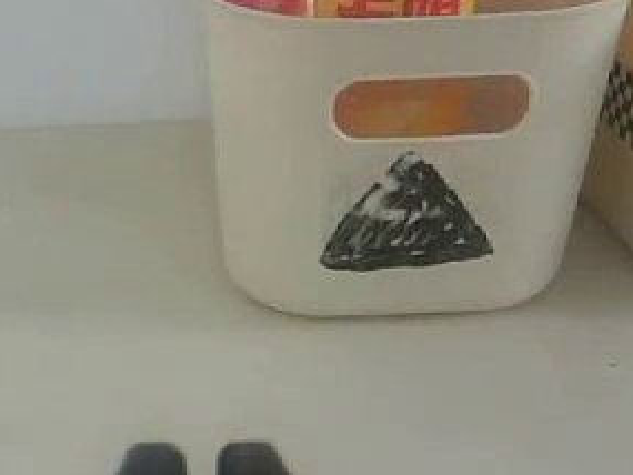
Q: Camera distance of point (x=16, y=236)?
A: 562 millimetres or so.
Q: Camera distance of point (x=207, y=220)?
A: 582 millimetres or so.
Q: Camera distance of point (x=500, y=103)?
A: 461 millimetres or so.
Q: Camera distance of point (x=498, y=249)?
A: 486 millimetres or so.
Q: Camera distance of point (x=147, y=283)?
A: 526 millimetres or so.
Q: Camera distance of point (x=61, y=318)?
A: 494 millimetres or so.
